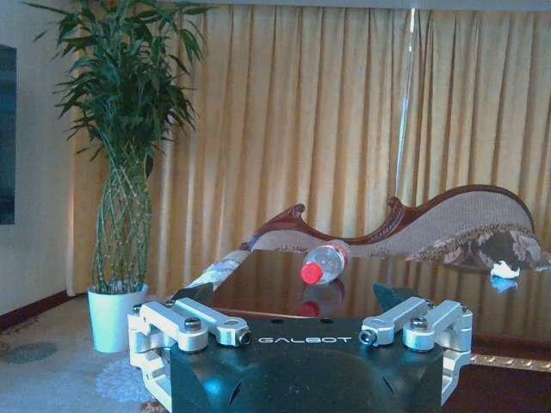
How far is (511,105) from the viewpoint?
2.452 meters

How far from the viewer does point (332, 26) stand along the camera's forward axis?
8.170ft

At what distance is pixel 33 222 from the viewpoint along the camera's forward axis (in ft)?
7.523

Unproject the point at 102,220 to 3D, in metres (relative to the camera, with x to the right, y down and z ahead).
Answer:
(-0.978, 0.052, 1.884)

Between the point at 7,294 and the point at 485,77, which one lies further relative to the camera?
the point at 485,77

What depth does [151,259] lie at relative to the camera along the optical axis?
2.631 meters

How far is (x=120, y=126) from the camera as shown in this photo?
6.108ft

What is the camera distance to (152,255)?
102.98 inches

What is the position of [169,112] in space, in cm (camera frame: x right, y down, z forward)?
(-68.1, -62.5, 213.1)

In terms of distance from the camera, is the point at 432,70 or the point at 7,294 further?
the point at 432,70

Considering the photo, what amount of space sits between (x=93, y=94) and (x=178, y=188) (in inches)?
37.43

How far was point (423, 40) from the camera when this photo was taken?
246.6 cm

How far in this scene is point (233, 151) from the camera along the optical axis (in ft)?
8.469

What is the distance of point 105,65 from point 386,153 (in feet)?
6.168

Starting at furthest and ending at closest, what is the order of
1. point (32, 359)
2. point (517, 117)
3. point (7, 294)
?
point (517, 117), point (7, 294), point (32, 359)

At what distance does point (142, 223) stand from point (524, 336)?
1992 mm

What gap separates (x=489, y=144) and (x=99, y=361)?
9.577 feet

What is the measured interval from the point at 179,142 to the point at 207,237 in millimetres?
762

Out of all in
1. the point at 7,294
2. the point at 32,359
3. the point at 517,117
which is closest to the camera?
the point at 32,359

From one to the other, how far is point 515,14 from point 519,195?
1309 mm

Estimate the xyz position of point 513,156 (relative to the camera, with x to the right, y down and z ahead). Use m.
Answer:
(1.729, -0.404, 2.459)

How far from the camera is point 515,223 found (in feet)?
6.159
